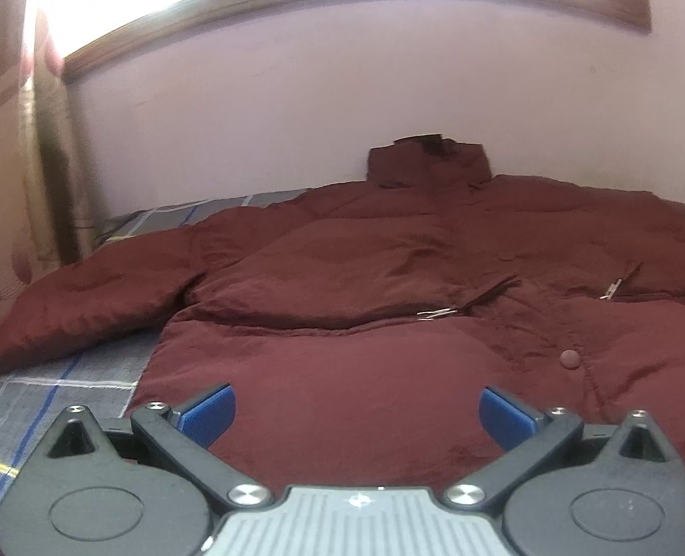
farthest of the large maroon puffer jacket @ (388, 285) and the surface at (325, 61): surface at (325, 61)
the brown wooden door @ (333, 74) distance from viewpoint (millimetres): no brown wooden door in this image
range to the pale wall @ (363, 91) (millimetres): 584
